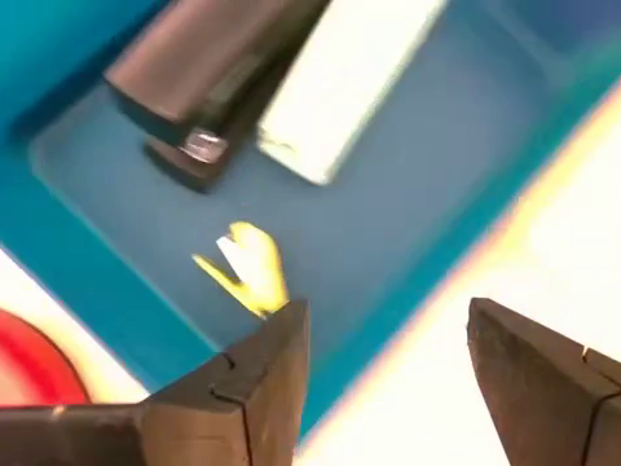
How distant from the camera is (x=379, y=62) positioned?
16.8 centimetres

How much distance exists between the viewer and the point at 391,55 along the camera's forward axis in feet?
0.56

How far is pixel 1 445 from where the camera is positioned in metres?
0.04

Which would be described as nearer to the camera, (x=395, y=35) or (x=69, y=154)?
(x=395, y=35)

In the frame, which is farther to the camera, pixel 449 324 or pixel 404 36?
pixel 449 324

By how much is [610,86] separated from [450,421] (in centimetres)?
16.9

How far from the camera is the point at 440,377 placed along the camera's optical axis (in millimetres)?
198

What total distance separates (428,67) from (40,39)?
170 mm

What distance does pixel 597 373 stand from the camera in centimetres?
6.0

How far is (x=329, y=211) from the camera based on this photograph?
20.5cm

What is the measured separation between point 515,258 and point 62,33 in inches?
8.78

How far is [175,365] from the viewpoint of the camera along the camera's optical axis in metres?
0.15

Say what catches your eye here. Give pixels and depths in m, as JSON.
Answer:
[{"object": "yellow remover", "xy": [249, 266], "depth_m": 0.188}, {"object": "blue bin", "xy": [446, 194], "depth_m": 0.207}]

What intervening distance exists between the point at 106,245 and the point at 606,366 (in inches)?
7.71

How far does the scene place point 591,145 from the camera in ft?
0.70

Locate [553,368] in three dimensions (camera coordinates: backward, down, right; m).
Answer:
(-0.064, 0.022, 0.039)

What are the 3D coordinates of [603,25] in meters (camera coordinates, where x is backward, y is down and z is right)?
(-0.188, -0.099, 0.140)
